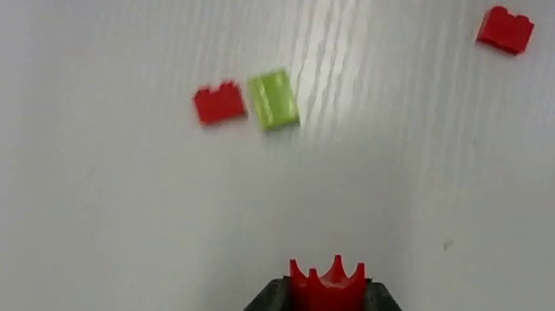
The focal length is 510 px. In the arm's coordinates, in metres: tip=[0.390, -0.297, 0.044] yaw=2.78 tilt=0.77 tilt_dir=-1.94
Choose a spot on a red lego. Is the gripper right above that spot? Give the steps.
Red lego: pixel (327, 302)
Where the gripper would land: (328, 294)
Gap right in the picture ≈ 0.000 m
Gap up in the picture ≈ 0.000 m
Picture right, in the arm's axes = (cos(yaw), sin(yaw)) = (cos(2.78), sin(2.78)) = (-0.935, 0.354)
Picture up, in the arm's axes = (-sin(yaw), cos(yaw)) = (-0.354, -0.935)
Move = gap right × picture right + gap up × picture up = 0.000 × (-0.935, 0.354) + 0.000 × (-0.354, -0.935) = (0.000, 0.000) m
Target = tip + move = (0.390, -0.297) + (0.000, 0.000) = (0.390, -0.297) m
Distance to move = √(0.000² + 0.000²) = 0.000 m
Lined up (within 0.02 m)? 0.000 < 0.02, so yes
